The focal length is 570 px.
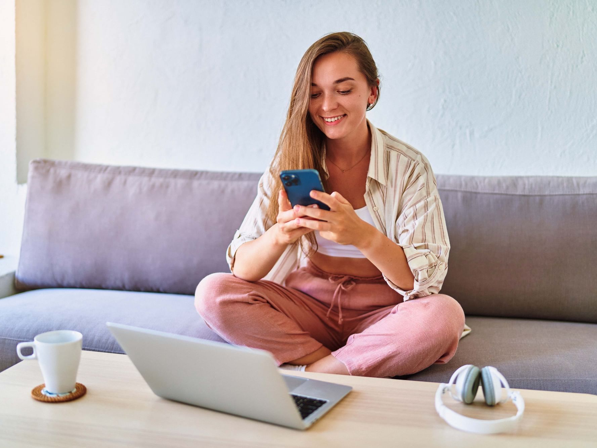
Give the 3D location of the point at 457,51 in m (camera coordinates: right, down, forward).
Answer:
(0.59, -0.64, 2.11)

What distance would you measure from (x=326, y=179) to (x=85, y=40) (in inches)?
55.3

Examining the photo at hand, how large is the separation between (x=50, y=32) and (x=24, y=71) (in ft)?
0.71

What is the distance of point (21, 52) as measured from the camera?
2350mm

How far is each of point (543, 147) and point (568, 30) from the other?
1.36 feet

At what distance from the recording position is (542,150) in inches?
82.4

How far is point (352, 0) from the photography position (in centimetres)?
218

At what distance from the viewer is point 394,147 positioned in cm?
166

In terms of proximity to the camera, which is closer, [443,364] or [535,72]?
[443,364]

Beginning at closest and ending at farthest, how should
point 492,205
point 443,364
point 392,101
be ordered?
point 443,364 → point 492,205 → point 392,101

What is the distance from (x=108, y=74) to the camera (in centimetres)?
241

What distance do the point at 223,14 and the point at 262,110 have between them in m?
0.41

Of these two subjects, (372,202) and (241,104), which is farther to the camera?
(241,104)

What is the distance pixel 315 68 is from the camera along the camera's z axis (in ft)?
5.03

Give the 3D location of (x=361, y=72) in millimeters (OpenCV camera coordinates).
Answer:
(173, -414, 1557)

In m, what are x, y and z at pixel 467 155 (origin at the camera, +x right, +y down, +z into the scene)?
(0.64, -0.26, 2.15)

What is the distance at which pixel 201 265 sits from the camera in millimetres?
1957

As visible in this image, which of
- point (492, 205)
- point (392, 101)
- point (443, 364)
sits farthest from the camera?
point (392, 101)

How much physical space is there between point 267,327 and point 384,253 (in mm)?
354

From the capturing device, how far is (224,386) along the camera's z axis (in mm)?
820

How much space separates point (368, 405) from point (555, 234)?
116cm

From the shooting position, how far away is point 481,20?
2.08m

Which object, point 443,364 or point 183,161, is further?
point 183,161
